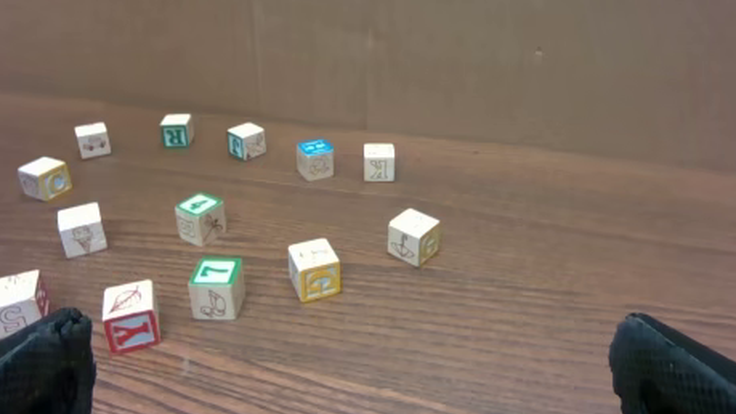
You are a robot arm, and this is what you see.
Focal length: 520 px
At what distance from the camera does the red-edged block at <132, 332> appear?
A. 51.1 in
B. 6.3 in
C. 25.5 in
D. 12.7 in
D. 12.7 in
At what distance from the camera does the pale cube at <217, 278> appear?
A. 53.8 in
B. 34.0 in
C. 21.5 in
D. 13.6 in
D. 13.6 in
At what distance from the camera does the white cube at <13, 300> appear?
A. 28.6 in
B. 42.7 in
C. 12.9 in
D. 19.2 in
C. 12.9 in
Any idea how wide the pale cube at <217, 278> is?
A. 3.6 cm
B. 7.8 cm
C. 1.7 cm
A. 3.6 cm
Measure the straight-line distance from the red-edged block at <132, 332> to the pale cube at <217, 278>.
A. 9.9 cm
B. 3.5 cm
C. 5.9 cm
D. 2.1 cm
C. 5.9 cm
